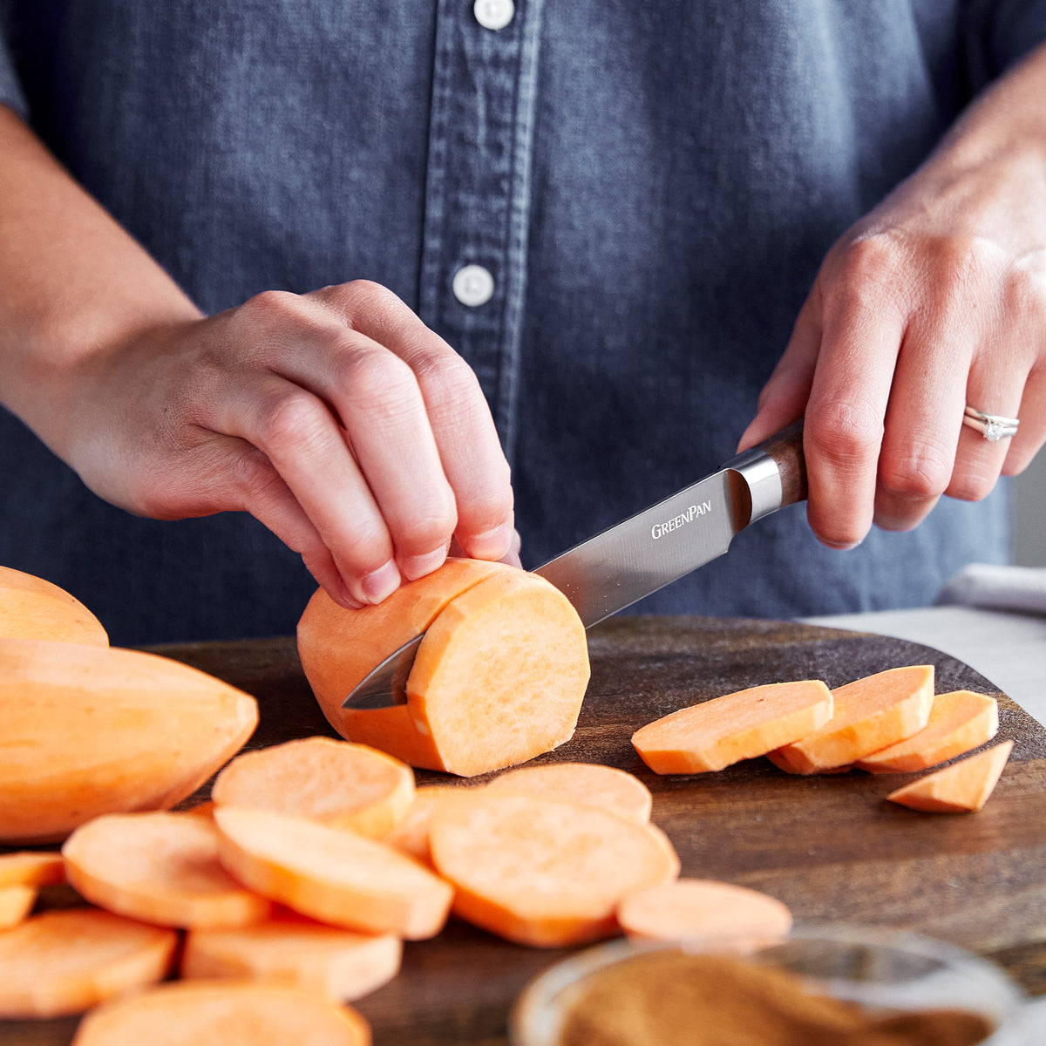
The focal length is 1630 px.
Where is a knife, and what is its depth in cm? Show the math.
Position in the image: (643, 546)
Endpoints: (342, 706), (804, 461)
Apparent span = sqrt((804 - 342)**2 + (706 - 461)**2) = 523 px
Real span ~ 14.6 cm
Depth = focal length * real span / apparent span = 1630 * 14.6 / 523 = 45.5 cm
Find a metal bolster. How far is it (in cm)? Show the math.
Position in the image: (759, 481)
Endpoints: (749, 450), (770, 512)
Apparent span = sqrt((770 - 749)**2 + (512 - 450)**2) = 65 px
Real span ~ 1.9 cm
Depth = focal length * real span / apparent span = 1630 * 1.9 / 65 = 47.6 cm
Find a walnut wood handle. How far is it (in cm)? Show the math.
Position in the image: (788, 461)
Endpoints: (784, 428), (794, 503)
Apparent span = sqrt((794 - 784)**2 + (503 - 428)**2) = 76 px
Real span ~ 2.2 cm
Depth = focal length * real span / apparent span = 1630 * 2.2 / 76 = 47.2 cm
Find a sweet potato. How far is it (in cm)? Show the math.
Position in the image: (457, 669)
Endpoints: (302, 662), (587, 670)
Apparent span = sqrt((587 - 302)**2 + (670 - 662)**2) = 285 px
Real span ~ 7.2 cm
Depth = focal length * real span / apparent span = 1630 * 7.2 / 285 = 41.2 cm
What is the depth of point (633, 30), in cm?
51.3
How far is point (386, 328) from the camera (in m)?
0.42
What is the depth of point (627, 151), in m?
0.52
